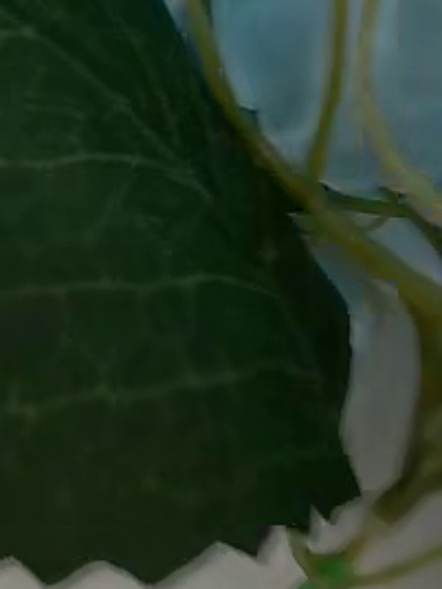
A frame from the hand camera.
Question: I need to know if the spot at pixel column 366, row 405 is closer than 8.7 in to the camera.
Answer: Yes.

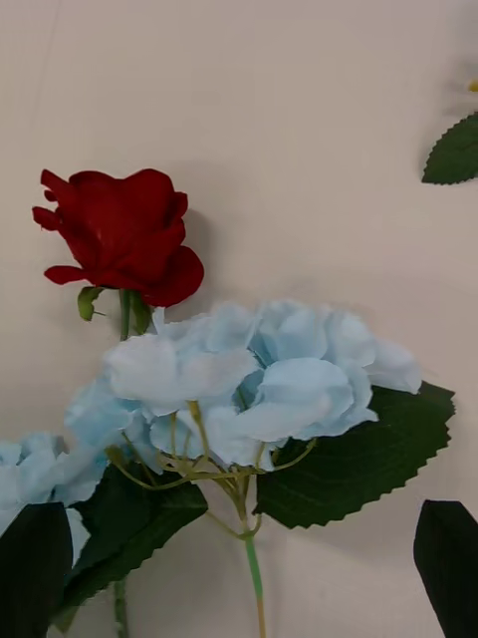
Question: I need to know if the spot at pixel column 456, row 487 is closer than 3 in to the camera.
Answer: No.

